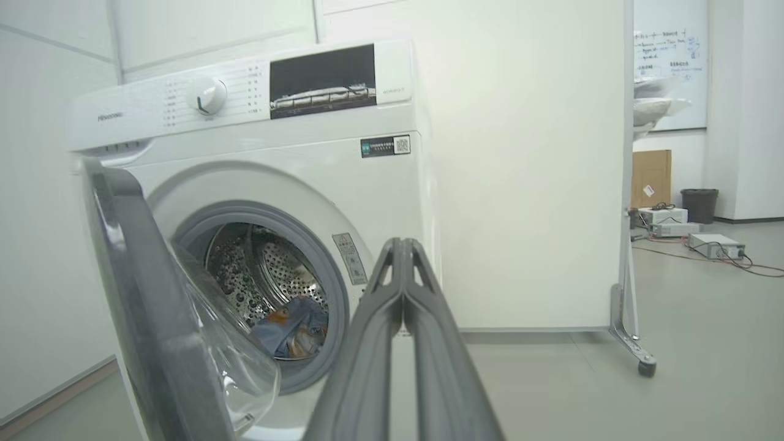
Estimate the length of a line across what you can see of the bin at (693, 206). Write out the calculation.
Real size: about 25.6 cm
Opposite edges: (682, 206), (715, 206)
Apparent size = 715 - 682 = 33 px
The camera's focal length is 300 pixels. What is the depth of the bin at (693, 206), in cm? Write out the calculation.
Depth = focal length * real size / apparent size = 300 * 25.6 / 33 = 232.7 cm
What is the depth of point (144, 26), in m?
0.881
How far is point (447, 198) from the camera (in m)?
0.955
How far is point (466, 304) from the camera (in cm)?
102.4
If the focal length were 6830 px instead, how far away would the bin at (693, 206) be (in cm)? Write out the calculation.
Depth = focal length * real size / apparent size = 6830 * 25.6 / 33 = 5298.4 cm
